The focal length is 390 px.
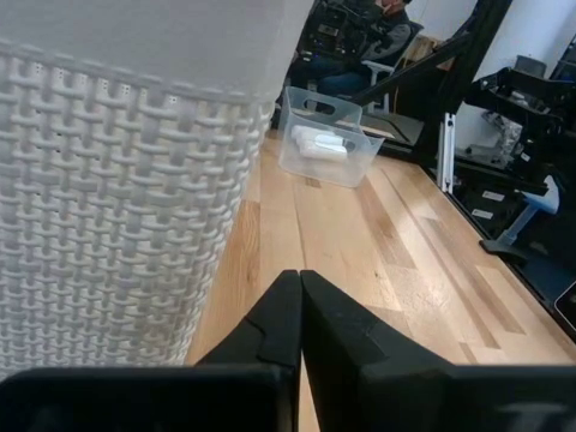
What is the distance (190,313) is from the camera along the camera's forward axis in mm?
107

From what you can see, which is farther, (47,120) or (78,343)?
(78,343)

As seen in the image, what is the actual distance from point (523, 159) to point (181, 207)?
3.124ft

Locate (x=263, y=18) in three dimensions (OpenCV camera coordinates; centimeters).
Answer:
(-0.4, -3.5, 6.8)

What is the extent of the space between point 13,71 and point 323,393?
0.084m

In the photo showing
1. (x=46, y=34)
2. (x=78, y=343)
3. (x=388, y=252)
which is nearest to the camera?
(x=46, y=34)

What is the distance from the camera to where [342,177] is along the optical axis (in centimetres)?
58.8

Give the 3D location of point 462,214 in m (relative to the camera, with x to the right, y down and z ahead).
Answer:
(0.275, -0.003, 0.627)

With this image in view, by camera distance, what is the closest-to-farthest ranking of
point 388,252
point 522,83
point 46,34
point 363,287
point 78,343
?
point 46,34 < point 78,343 < point 363,287 < point 388,252 < point 522,83

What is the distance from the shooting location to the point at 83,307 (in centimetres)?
9.7

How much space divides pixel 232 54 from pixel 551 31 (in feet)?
22.128

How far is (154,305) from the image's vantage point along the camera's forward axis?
10.0 centimetres

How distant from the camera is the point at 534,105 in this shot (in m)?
0.839

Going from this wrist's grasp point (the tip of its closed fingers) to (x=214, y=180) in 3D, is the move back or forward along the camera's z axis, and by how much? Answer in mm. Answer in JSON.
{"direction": "back", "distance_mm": 25}

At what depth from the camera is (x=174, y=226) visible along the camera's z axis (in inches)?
3.48

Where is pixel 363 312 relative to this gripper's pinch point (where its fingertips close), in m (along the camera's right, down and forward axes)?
(0.011, -0.001, -0.031)

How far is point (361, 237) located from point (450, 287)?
0.110 meters

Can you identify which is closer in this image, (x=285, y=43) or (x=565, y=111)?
(x=285, y=43)

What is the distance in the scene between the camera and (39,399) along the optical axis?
3.4 cm

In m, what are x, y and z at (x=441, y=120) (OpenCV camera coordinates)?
(0.288, -0.180, 0.749)

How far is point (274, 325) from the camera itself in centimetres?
7.1

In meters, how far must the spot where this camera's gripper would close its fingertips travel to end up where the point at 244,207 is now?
0.344

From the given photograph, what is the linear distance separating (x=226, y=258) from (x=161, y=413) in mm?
325

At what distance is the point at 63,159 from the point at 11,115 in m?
0.011

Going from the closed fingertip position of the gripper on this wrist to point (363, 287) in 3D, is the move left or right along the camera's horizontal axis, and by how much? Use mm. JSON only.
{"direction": "right", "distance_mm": 68}

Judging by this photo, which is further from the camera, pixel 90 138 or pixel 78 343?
pixel 78 343

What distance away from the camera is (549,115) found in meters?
0.827
